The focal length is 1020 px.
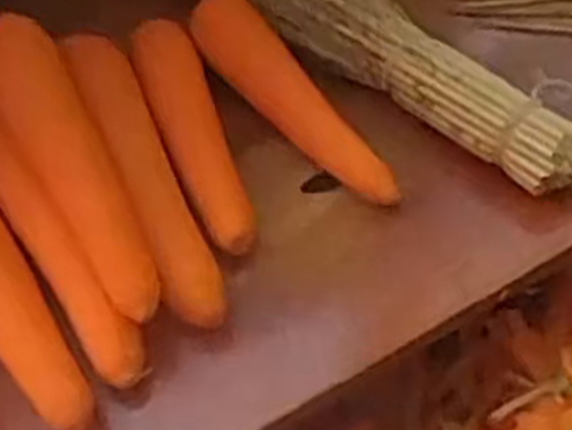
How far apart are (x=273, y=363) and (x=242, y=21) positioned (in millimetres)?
206

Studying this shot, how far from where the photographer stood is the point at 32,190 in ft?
1.79

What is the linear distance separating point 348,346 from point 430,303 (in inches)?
1.94

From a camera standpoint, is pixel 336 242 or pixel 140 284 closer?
pixel 140 284

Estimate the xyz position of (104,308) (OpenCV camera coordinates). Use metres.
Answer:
(-0.091, 0.047, 0.516)

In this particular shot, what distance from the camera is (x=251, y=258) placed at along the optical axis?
22.13 inches

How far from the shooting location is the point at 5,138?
552 millimetres

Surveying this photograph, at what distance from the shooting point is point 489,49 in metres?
0.66

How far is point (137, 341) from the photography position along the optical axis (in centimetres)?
50.9

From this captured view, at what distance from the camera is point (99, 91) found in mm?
567

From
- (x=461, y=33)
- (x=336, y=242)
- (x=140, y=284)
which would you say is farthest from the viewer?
(x=461, y=33)

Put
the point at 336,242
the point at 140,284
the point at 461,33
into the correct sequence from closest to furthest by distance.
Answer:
the point at 140,284 < the point at 336,242 < the point at 461,33

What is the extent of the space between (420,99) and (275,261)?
0.410 ft

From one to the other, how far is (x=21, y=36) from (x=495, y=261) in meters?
0.28

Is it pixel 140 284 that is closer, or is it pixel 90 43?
pixel 140 284

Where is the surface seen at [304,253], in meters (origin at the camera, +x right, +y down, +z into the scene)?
(0.011, 0.022, 0.573)

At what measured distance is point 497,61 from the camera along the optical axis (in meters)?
0.67

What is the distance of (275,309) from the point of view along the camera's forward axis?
552mm

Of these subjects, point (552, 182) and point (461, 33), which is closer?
point (552, 182)

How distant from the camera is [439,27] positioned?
2.127ft

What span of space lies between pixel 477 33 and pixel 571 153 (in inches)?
5.56

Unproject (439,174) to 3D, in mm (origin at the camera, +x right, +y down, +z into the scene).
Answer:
(88, -23, 581)

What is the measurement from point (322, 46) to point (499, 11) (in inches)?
4.90
